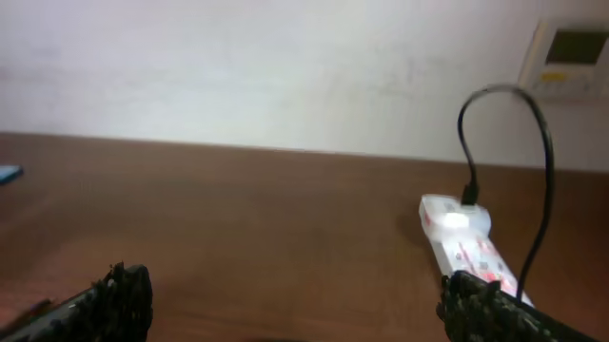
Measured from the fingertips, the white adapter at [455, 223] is 12 inches away.
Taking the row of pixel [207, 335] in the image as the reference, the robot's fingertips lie above it.
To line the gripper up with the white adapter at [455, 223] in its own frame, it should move 7 inches to the right and 5 inches down.
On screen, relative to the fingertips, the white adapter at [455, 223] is higher.
